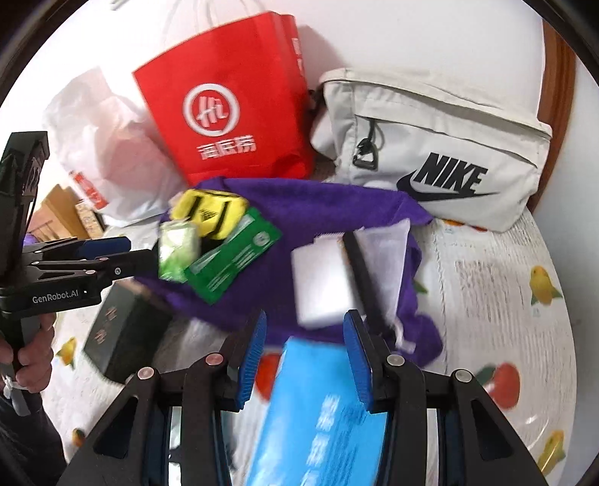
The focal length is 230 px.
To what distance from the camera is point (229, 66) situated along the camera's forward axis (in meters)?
0.221

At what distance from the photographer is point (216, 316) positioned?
0.218m

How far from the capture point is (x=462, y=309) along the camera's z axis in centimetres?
20.0

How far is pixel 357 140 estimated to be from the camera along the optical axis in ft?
0.871

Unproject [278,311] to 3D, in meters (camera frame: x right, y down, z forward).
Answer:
(-0.022, 0.071, 0.235)

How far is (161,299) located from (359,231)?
0.801 ft

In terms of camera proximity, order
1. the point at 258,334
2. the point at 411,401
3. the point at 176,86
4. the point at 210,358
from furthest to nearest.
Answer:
the point at 176,86, the point at 258,334, the point at 210,358, the point at 411,401

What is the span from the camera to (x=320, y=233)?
0.959 ft

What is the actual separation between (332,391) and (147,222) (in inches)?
17.39

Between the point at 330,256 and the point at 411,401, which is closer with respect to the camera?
the point at 411,401

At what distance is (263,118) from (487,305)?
1.181ft

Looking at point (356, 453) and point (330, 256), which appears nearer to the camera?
point (356, 453)

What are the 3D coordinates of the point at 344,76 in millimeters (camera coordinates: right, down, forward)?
(49, -190, 213)

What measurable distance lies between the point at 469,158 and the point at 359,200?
0.504 feet

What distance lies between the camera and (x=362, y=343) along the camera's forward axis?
82 mm

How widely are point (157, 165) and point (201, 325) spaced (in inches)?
11.60

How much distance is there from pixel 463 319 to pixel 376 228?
142mm

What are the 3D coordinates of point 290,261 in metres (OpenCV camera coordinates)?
(-0.010, 0.021, 0.274)

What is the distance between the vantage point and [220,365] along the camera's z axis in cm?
6.9

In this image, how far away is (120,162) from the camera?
11.33 inches

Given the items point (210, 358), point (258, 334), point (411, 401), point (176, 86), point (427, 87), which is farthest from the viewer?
point (176, 86)

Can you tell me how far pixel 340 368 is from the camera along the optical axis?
14.1 cm
